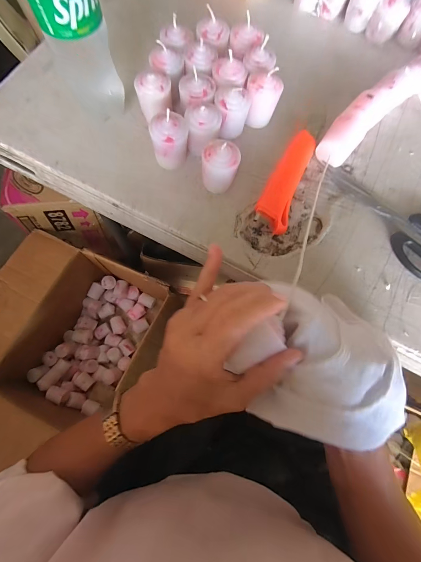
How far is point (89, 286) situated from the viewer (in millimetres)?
782

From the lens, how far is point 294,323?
0.20m

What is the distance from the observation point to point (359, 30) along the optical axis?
1.250 ft

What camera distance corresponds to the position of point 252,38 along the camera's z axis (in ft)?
1.03

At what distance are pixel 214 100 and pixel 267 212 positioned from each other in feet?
0.43

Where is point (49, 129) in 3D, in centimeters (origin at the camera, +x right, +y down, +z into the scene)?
(-18.6, -17.5, 31.6)

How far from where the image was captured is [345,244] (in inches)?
11.45

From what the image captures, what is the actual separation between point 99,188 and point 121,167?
0.113 feet

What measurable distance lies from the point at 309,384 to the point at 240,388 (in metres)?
0.05

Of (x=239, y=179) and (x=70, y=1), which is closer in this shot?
(x=70, y=1)

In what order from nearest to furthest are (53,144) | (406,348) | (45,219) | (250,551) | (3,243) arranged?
(250,551) < (406,348) < (53,144) < (45,219) < (3,243)

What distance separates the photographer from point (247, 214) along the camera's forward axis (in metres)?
0.30

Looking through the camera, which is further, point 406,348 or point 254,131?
point 254,131

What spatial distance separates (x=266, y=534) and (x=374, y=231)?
29.6cm

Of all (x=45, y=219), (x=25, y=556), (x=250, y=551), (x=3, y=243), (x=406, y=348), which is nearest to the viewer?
(x=25, y=556)

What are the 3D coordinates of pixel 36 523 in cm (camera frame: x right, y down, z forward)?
(-12.3, 17.2, 19.4)

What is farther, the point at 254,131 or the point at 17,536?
the point at 254,131

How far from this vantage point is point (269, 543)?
0.683 feet

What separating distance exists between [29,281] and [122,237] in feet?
0.78

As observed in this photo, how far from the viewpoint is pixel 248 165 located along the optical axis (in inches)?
12.26

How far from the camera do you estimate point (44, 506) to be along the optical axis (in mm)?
207

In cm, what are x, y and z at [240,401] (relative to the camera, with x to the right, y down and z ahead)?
(2.1, 8.5, 19.3)

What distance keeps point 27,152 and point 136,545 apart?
0.38 metres
